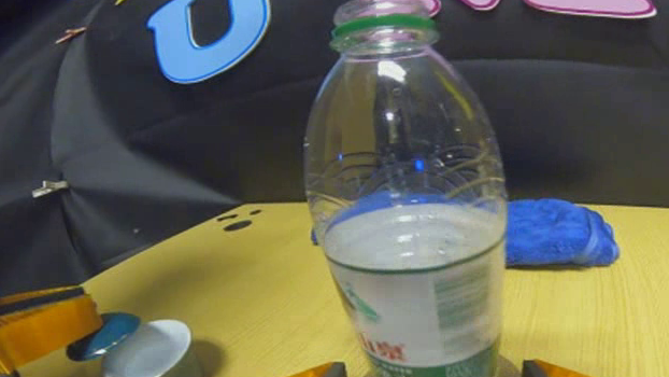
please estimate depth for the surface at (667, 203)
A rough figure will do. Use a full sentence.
From the lens, the surface at (667, 203) is about 37 cm away.
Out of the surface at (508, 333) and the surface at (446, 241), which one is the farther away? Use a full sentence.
Of the pair the surface at (508, 333) and the surface at (446, 241), the one farther out is the surface at (508, 333).
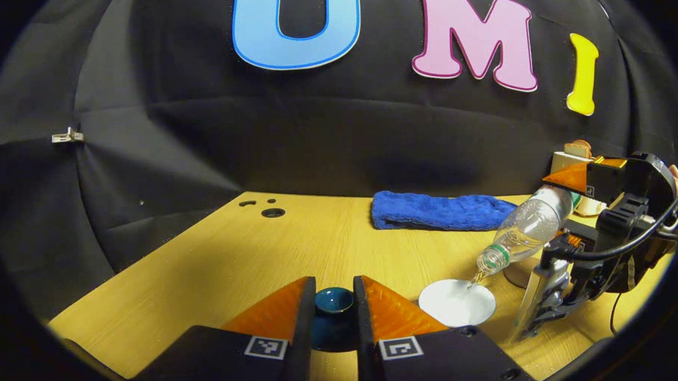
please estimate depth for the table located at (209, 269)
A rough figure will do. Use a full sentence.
From the lens, the table located at (209, 269) is about 28 cm away.
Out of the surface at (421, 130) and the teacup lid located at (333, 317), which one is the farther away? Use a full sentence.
Of the pair the surface at (421, 130) and the teacup lid located at (333, 317), the one farther out is the surface at (421, 130).
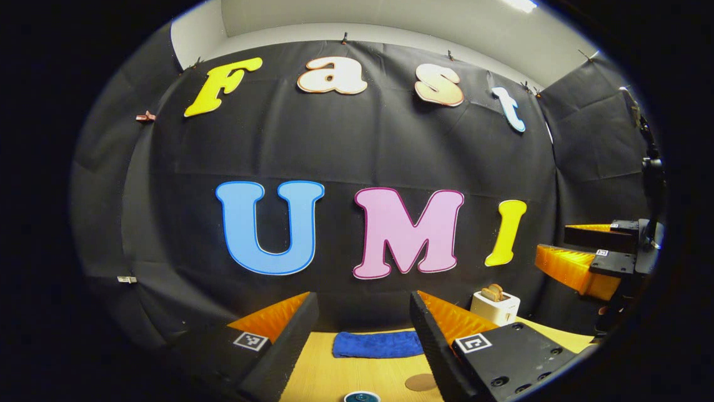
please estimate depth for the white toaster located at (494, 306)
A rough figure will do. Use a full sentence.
From the lens, the white toaster located at (494, 306) is about 44 cm away.
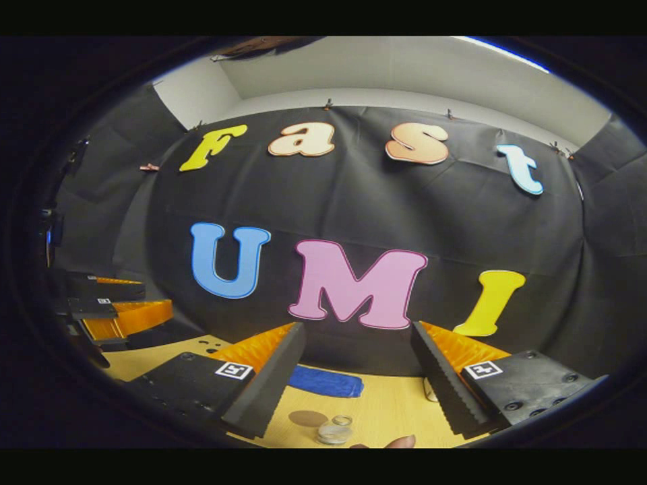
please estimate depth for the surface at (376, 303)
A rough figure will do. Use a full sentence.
From the lens, the surface at (376, 303) is about 64 cm away.
